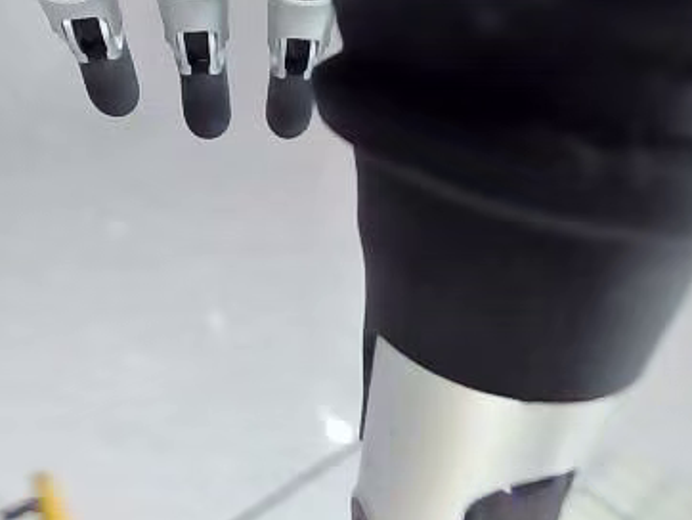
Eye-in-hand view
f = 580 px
Prompt: Range to the point at (572, 146) (cm)? Answer in JSON.
Response: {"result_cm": 5.2}

Prompt: Check whether the distance from the camera to the point at (660, 251) exceeds 3 cm. Answer in JSON.
Response: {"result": true}

Prompt: Checking: how far is the point at (400, 507) from my camera right now (cm)? Answer in JSON.
Response: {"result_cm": 9.2}

Prompt: camera to the point at (496, 266) distance pls
In cm, please. Answer in JSON.
Response: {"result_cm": 6.3}

Prompt: Estimate the camera's range to the point at (505, 306). In cm, please. Answer in JSON.
Response: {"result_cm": 6.6}

